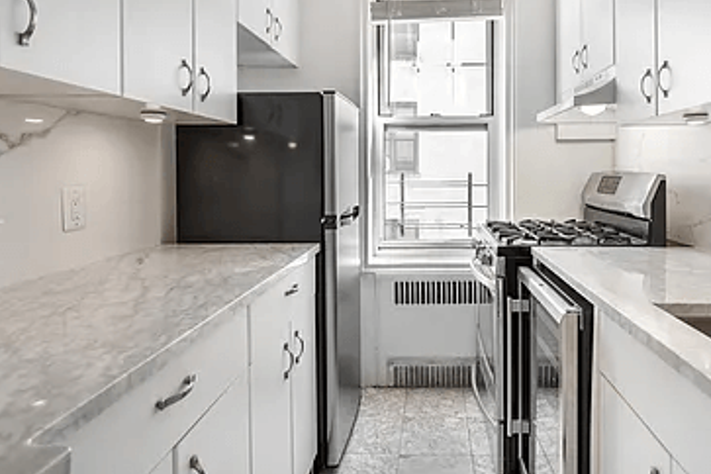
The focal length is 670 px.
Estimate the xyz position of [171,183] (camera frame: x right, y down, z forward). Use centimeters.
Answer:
(-71, -22, 271)

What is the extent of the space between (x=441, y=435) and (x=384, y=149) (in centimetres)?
156

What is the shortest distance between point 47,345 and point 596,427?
4.04 ft

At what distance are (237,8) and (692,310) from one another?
6.07ft

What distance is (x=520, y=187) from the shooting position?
137 inches

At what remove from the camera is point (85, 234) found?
209cm

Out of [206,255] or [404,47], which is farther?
[404,47]

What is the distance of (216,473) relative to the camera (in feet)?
4.85

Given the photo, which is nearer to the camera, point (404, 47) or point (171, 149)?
point (171, 149)

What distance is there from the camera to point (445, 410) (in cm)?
331

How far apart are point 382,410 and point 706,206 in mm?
1798

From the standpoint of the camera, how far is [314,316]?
2620 millimetres

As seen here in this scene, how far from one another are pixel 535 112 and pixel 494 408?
157 cm

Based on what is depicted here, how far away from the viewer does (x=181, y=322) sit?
1.32 meters

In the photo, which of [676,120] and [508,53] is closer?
[676,120]

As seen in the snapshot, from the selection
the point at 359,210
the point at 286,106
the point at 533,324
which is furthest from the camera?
the point at 359,210

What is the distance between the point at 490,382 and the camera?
9.25 feet

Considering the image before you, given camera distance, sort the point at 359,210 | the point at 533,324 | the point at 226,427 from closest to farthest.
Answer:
1. the point at 226,427
2. the point at 533,324
3. the point at 359,210

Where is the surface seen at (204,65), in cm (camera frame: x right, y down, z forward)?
(-46, -54, 212)

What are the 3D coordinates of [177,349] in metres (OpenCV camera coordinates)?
(-0.29, 0.19, 1.19)

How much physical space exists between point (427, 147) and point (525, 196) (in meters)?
0.63

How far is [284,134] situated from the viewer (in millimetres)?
2624

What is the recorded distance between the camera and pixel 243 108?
2.65 meters
